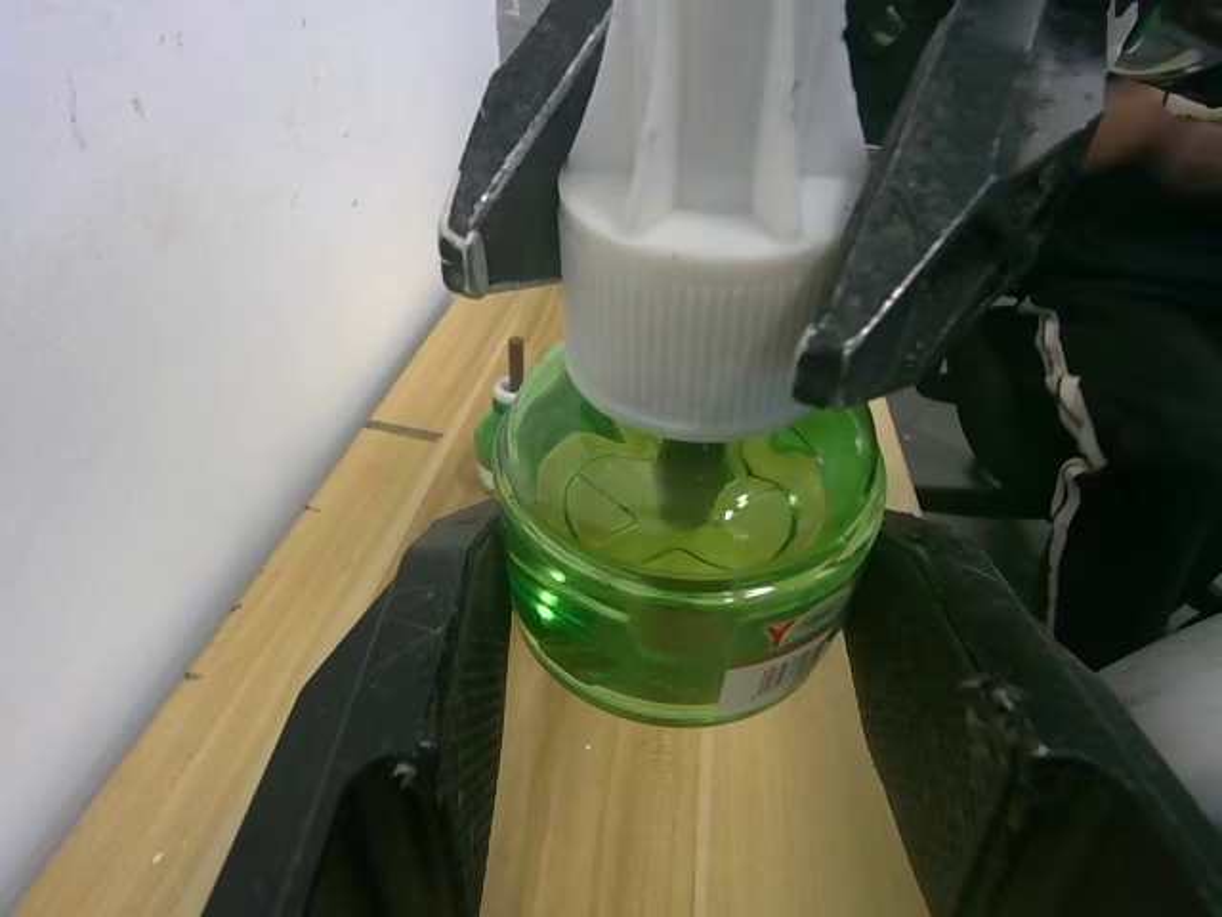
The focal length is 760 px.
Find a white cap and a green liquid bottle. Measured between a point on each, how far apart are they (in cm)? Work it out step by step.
White cap: pixel (711, 182), depth ≈ 5.6 cm
Green liquid bottle: pixel (684, 535), depth ≈ 7.1 cm
Gap in the image plane ≈ 2.8 cm
Depth gap = 7.1 - 5.6 = 1.5 cm
Straight-line distance = √(gap in the image plane² + depth gap²) = √(2.8² + 1.5²) = 3.2 cm
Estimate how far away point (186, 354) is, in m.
0.28
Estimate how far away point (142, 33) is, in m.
0.25
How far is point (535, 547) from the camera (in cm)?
7.6
